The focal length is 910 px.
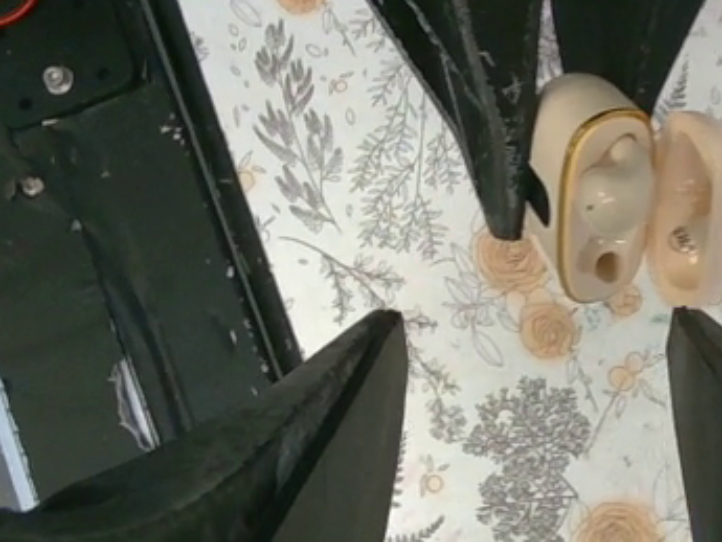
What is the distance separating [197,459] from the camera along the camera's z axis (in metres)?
0.091

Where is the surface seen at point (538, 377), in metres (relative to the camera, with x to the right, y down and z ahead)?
(0.086, 0.052, 0.433)

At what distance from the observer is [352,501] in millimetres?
114

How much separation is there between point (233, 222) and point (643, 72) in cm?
29.7

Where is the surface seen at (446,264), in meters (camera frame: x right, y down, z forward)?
(0.043, -0.003, 0.445)

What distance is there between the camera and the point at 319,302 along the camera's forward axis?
0.455 m

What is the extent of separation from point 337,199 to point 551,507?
181 mm

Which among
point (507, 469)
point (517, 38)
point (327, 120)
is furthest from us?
point (327, 120)

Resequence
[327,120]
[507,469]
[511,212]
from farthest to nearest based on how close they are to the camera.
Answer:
[327,120] → [507,469] → [511,212]

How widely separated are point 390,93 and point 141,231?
0.457 feet

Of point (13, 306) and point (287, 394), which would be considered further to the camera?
point (13, 306)

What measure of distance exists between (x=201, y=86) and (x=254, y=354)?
0.138m

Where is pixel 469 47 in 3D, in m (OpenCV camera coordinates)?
(0.022, -0.046, 0.182)

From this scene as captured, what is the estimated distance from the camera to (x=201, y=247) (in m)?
0.466

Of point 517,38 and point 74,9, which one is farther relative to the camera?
point 74,9

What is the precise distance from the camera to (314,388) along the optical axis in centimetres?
10.9

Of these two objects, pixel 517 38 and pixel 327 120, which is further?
pixel 327 120

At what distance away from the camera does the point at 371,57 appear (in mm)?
461

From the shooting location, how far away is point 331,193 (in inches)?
18.04

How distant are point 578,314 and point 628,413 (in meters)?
0.053

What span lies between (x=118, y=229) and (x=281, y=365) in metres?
0.105

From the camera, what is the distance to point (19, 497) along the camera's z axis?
0.469 m

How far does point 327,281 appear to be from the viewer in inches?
17.91
